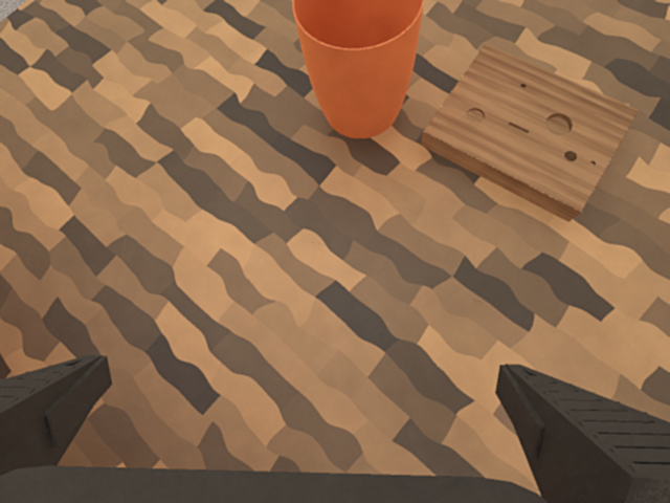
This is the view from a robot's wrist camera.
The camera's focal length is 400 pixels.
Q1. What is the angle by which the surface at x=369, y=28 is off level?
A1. 85°.

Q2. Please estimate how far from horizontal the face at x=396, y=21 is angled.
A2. 87°.

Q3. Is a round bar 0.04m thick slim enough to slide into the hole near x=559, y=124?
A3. No.

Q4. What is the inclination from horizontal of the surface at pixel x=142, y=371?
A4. 0°.

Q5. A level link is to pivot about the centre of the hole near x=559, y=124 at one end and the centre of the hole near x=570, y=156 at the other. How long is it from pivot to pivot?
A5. 0.03m.

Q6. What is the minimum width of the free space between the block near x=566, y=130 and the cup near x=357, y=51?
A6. 0.03m.

